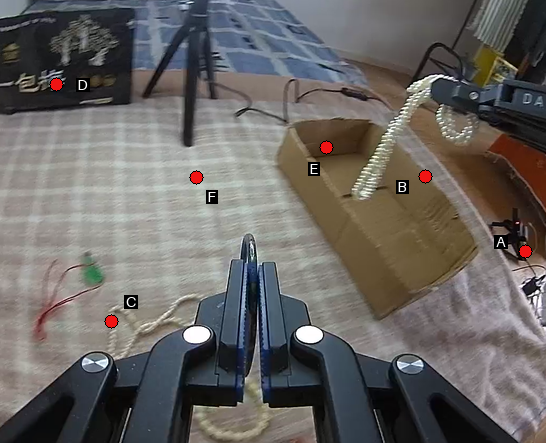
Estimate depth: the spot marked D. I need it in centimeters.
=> 35.3 centimeters.
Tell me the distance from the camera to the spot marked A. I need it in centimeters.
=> 101.7 centimeters.
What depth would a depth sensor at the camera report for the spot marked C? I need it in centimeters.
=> 24.6 centimeters.
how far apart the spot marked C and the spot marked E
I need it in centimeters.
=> 36.5 centimeters.
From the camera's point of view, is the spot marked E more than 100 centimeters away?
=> No.
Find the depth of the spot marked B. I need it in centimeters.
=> 42.3 centimeters.
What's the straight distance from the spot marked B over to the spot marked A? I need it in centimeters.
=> 101.5 centimeters.
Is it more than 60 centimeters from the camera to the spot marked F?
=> No.
